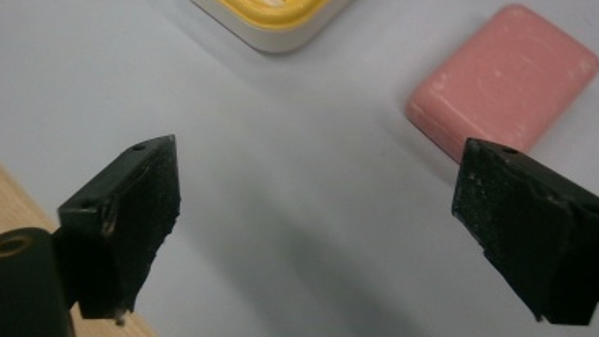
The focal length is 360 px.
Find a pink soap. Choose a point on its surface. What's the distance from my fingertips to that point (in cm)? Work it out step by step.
Where the fingertips would meet: at (308, 167), depth ≈ 11.2 cm
Pink soap: at (501, 89), depth ≈ 15.5 cm
Ahead = object depth − fingertip depth = 15.5 − 11.2 = 4.3 cm
Right of the fingertips ≈ 8.8 cm
Down from the fingertips ≈ -3.1 cm
Straight-line distance = √(ahead² + right² + down²) = √(4.3² + 8.8² + (-3.1)²) = 10.3 cm
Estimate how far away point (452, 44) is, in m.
0.20
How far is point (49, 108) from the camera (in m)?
0.19
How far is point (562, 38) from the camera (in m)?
0.16
